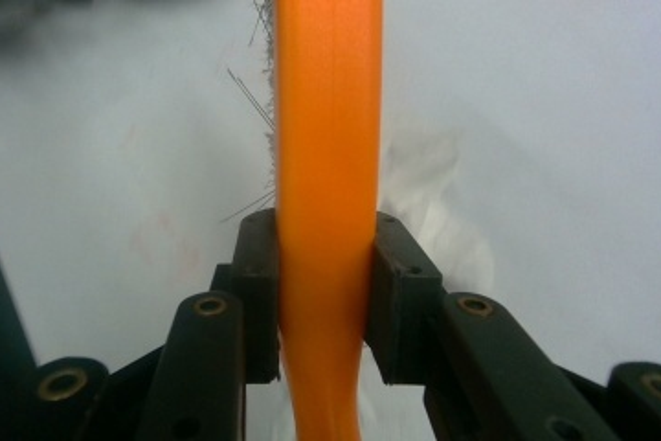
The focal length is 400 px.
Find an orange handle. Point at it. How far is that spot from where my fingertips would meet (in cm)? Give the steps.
Where the fingertips would meet: pixel (313, 243), depth ≈ 11.2 cm
Orange handle: pixel (329, 30), depth ≈ 8.0 cm
Forward = object depth − fingertip depth = 8.0 − 11.2 = -3.2 cm
Right of the fingertips ≈ 0.1 cm
Down from the fingertips ≈ -4.4 cm
Total distance = √(forward² + right² + down²) = √((-3.2)² + 0.1² + (-4.4)²) = 5.4 cm
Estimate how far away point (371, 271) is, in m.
0.089
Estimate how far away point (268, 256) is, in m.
0.084
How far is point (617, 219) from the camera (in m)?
0.226
